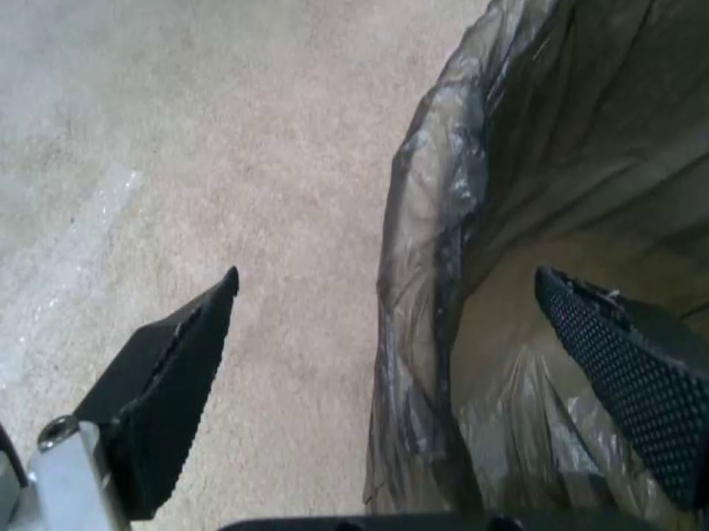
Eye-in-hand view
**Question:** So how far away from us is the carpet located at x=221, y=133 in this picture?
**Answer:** Approximately 48.7 cm.

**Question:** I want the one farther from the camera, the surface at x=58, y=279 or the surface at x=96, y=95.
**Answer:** The surface at x=96, y=95 is the more distant one.

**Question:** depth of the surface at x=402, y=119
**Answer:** 48.2 cm.

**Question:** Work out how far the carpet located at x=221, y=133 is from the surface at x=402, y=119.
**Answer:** ~24.1 cm

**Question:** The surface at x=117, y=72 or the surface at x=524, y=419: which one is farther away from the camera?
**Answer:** I think the surface at x=117, y=72.

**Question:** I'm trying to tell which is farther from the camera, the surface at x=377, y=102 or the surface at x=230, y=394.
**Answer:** The more distant is the surface at x=377, y=102.

